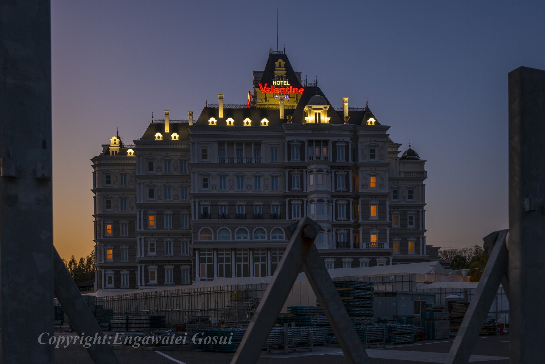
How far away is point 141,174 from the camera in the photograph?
74812 millimetres

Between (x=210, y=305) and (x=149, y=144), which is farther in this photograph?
(x=149, y=144)

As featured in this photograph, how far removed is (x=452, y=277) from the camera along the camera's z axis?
182ft

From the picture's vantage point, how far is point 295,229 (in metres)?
4.75

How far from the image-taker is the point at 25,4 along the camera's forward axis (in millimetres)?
3988

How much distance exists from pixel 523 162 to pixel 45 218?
3644mm

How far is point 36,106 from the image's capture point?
397 cm

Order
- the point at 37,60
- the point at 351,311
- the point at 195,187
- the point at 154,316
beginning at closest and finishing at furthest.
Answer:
the point at 37,60 → the point at 351,311 → the point at 154,316 → the point at 195,187

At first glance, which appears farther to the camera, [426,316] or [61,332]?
[61,332]

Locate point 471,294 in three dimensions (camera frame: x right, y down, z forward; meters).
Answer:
(14.48, 8.22, 42.25)

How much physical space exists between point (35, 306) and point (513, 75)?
12.9 feet

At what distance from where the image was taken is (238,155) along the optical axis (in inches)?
2795

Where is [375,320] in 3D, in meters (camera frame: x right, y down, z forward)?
(6.14, 8.22, 34.47)

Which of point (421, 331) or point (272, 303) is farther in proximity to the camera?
point (421, 331)

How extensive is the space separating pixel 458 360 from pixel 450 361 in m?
0.06

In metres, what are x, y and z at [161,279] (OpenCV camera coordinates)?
(-14.16, 12.44, 74.06)

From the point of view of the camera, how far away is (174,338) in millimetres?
28047

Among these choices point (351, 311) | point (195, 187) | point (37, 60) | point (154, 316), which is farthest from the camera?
point (195, 187)

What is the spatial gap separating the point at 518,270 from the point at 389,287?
37459 millimetres

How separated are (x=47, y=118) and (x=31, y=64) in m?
0.37

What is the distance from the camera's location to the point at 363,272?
46.7 metres

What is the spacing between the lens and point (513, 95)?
4645 mm

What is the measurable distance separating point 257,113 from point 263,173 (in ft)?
31.3
